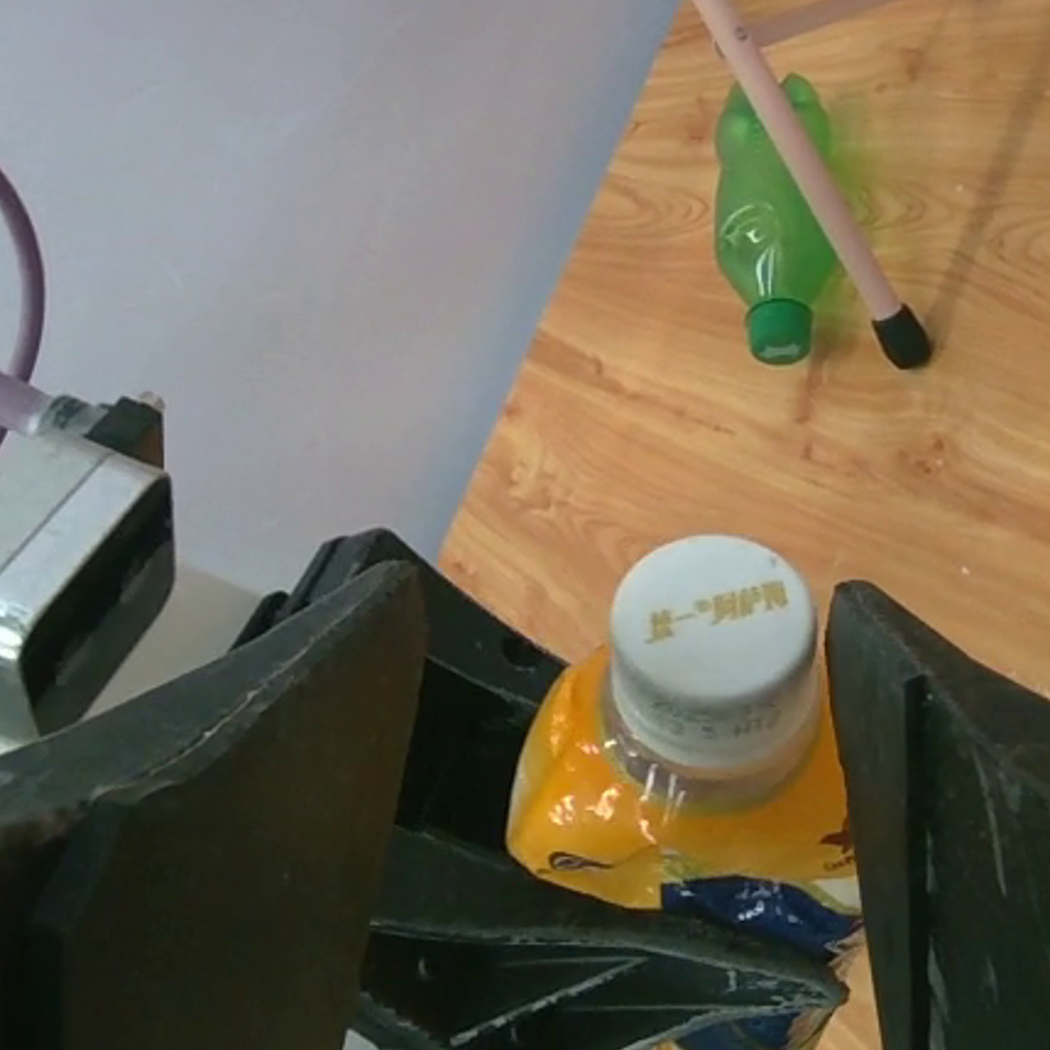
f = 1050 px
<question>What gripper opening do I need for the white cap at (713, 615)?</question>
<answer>Around 27 mm</answer>
